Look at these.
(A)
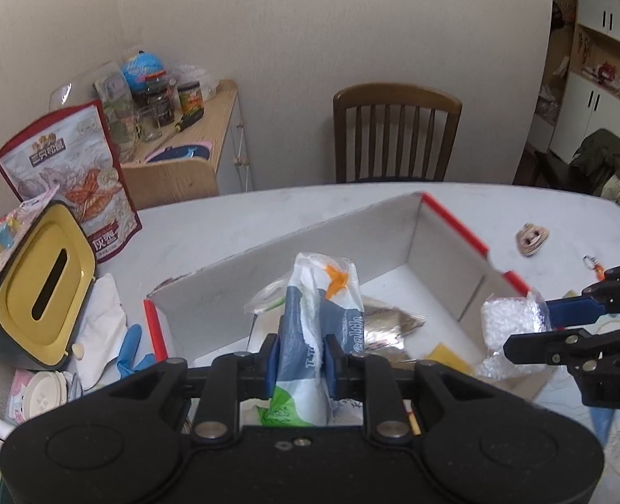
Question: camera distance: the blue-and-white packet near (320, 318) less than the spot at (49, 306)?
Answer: Yes

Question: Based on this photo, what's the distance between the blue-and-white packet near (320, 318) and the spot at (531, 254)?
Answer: 40.0cm

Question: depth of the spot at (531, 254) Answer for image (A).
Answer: 37.8cm

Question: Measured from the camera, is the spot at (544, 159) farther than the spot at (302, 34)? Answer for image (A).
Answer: Yes

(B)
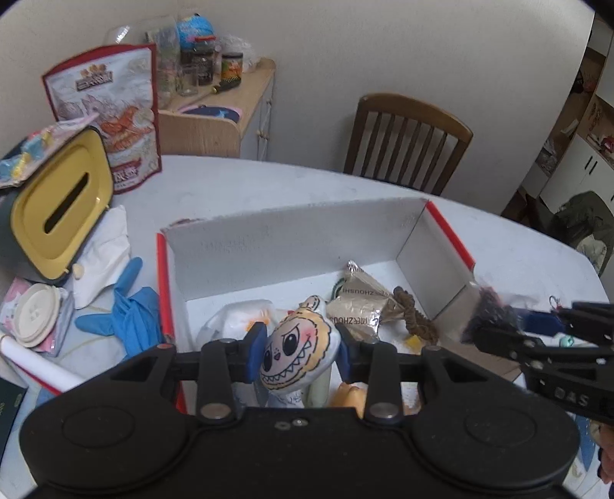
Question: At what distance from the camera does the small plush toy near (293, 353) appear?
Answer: 12.7cm

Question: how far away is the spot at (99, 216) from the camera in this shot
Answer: 34.1cm

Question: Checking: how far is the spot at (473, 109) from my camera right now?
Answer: 90.5cm

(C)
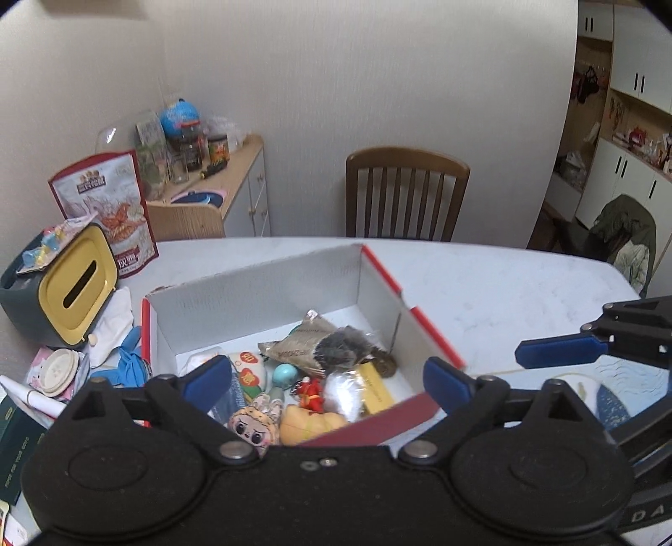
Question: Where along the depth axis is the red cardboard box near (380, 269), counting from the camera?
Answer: 37.1cm

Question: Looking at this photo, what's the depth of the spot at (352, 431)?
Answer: 23.4cm

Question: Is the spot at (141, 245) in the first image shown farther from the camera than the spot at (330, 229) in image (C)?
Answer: No

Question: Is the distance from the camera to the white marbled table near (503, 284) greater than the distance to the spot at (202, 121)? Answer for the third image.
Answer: No

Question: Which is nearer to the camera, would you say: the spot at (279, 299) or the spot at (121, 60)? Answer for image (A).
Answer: The spot at (279, 299)

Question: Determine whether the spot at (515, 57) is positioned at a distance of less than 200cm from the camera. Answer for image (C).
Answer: Yes

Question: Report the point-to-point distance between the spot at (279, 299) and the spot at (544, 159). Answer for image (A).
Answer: 187.5cm

